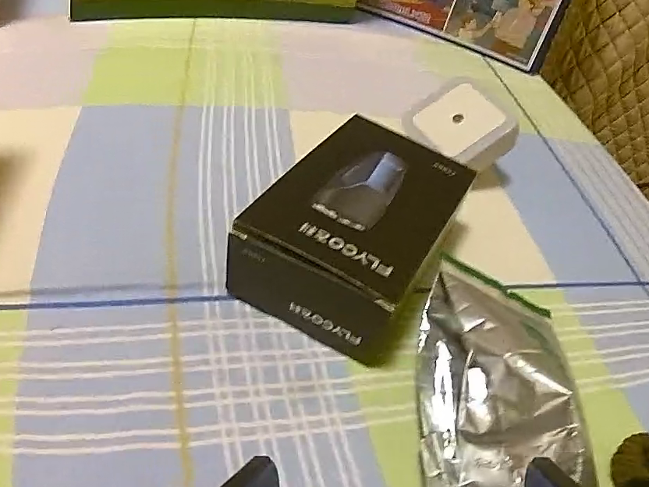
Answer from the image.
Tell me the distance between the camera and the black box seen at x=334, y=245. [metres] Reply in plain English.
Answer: Roughly 0.243m from the viewpoint.
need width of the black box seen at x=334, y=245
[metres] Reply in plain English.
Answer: Best guess: 0.078m.
